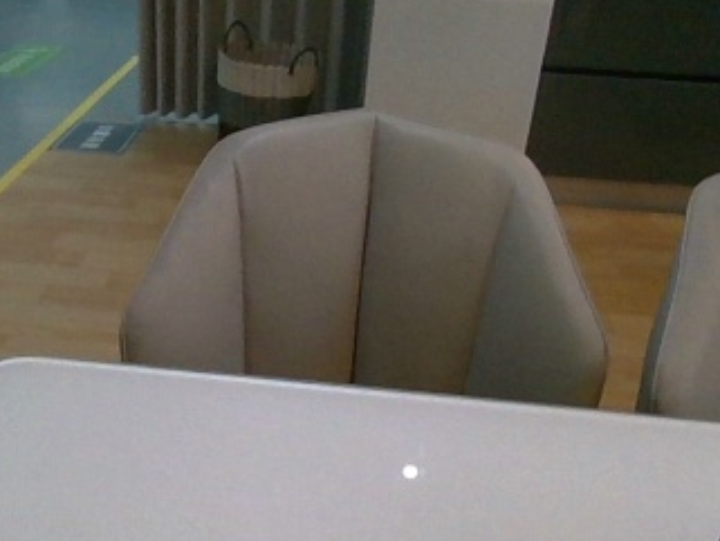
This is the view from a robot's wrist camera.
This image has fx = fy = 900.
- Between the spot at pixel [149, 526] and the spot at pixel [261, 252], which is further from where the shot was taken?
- The spot at pixel [261, 252]
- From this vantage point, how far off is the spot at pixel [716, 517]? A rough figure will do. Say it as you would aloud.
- Six hundred seventy-nine millimetres
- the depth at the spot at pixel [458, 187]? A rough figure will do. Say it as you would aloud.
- Nine hundred eighteen millimetres
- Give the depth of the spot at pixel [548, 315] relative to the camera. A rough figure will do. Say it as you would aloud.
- Eight hundred sixty-nine millimetres
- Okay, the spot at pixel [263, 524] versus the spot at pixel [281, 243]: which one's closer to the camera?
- The spot at pixel [263, 524]
